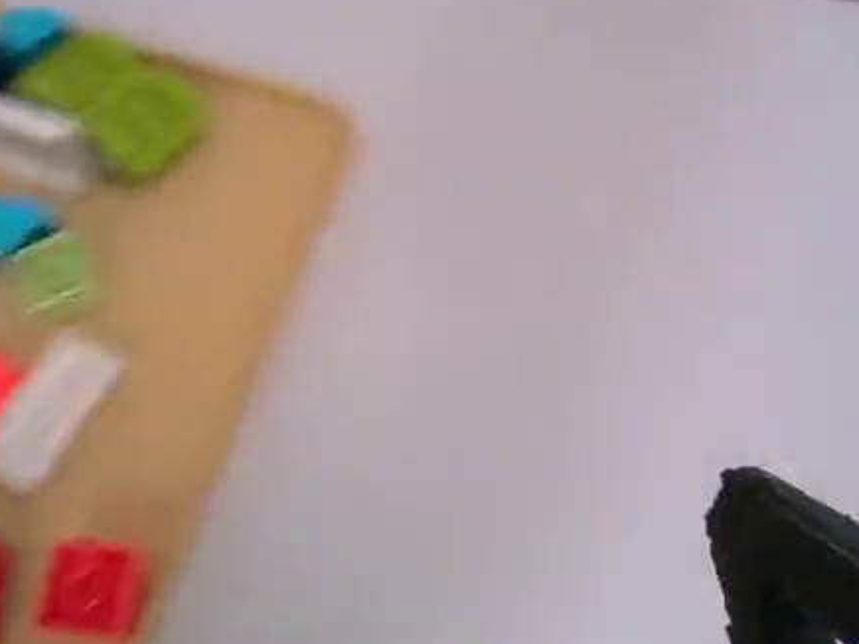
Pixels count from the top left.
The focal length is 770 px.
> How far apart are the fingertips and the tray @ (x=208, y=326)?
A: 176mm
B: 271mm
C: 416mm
B
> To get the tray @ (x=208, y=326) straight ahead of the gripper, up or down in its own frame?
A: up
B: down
B
